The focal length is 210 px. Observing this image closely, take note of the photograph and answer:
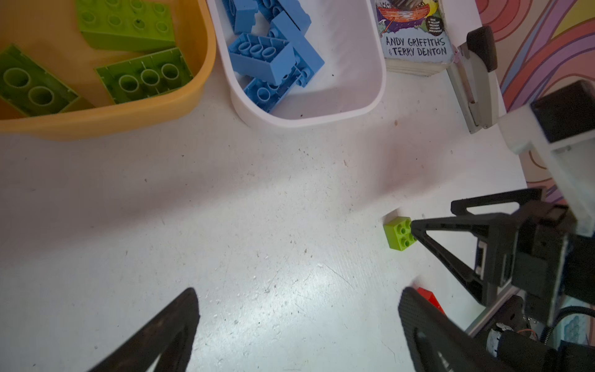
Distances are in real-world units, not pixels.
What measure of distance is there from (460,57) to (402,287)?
14.24 inches

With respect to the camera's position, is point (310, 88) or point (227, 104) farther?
point (310, 88)

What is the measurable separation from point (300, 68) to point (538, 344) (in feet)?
1.512

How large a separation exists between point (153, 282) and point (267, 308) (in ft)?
0.355

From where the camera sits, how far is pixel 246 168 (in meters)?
0.219

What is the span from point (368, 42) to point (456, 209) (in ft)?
0.686

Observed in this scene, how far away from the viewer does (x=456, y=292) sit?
1.066 feet

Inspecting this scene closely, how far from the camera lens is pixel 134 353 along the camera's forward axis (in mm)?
61

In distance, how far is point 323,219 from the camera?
24.7cm

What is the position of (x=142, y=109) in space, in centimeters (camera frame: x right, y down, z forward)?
(-10.1, -4.4, 13.3)

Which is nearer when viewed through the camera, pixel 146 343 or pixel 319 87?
pixel 146 343

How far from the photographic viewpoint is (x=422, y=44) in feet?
1.009

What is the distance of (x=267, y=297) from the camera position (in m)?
0.215

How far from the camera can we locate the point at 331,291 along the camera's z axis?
0.243 metres

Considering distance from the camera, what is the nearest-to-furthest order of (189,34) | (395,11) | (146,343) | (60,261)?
1. (146,343)
2. (60,261)
3. (189,34)
4. (395,11)

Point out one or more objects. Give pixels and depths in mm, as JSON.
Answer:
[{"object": "white container", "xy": [354, 81], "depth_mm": 246}]

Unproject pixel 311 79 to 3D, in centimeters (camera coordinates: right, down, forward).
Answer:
(1.4, -10.9, 23.4)

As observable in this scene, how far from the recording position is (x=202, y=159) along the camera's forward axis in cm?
20.4
